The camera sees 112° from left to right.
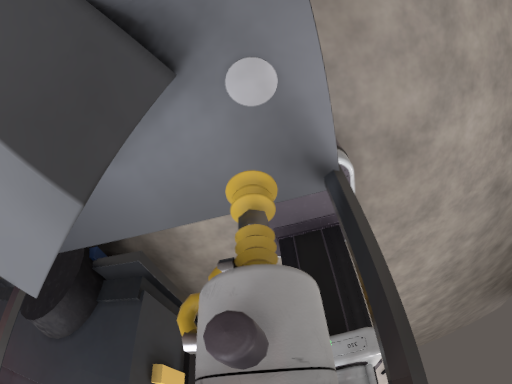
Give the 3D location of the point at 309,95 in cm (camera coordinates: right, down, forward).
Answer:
(6.4, -11.6, 29.6)

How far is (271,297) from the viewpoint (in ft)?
0.204

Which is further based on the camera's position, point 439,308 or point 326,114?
point 439,308

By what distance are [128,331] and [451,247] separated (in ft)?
8.536

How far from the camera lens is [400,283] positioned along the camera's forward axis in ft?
7.340

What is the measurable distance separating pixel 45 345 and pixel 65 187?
1.774 metres

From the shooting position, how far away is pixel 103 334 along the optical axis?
1.040 meters

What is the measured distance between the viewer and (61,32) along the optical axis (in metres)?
0.141

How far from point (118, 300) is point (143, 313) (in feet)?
0.587

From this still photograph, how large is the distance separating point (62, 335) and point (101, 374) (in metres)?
0.421

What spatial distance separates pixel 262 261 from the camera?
85 mm

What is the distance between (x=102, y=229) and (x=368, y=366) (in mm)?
726

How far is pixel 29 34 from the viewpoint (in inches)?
4.37

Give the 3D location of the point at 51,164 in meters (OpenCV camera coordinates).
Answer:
(-0.096, -0.013, 0.097)

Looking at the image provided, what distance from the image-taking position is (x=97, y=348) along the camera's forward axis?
0.980 metres

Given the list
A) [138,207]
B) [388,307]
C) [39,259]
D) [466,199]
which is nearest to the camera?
[39,259]

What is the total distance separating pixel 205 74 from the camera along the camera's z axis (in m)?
0.273

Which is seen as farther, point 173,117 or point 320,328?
point 173,117

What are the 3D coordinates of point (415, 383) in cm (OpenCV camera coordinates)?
(13.1, 15.7, 14.5)

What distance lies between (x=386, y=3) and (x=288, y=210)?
98.7 centimetres

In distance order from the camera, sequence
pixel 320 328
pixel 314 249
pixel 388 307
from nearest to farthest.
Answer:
1. pixel 320 328
2. pixel 388 307
3. pixel 314 249

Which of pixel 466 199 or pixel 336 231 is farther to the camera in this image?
pixel 466 199

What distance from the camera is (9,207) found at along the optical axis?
0.328 ft
